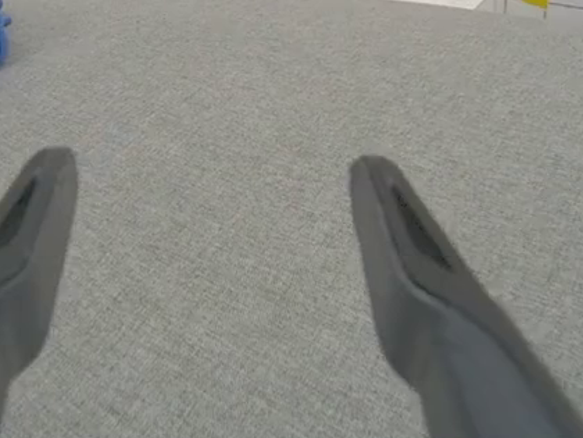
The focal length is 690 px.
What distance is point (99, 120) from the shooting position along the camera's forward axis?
12.92 inches

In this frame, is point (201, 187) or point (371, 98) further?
point (371, 98)

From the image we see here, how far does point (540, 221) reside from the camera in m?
0.254

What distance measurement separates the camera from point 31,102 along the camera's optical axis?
35.2 centimetres

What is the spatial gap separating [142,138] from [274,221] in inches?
3.46

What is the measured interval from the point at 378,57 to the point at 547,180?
11.6 centimetres

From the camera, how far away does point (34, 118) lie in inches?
13.29

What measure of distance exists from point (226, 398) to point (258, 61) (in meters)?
0.198

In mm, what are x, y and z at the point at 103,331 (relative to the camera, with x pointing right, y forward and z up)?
(-63, 234, -38)

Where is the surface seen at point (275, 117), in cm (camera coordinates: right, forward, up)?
(-0.7, 31.5, 4.7)

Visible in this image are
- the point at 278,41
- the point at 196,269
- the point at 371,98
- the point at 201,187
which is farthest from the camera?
the point at 278,41

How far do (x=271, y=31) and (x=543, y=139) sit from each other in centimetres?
16.5

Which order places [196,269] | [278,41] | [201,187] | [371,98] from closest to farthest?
[196,269]
[201,187]
[371,98]
[278,41]

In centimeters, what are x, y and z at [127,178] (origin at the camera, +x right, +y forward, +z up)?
(-7.0, 29.1, 1.7)

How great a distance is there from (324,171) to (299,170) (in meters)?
0.010

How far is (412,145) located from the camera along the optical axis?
0.291 meters

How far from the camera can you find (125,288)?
0.247m

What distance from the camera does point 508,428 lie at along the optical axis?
7.5 cm

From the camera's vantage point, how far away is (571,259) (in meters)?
0.240

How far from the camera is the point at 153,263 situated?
25.4cm

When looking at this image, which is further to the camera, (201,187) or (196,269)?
(201,187)

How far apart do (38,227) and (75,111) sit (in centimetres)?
26.3
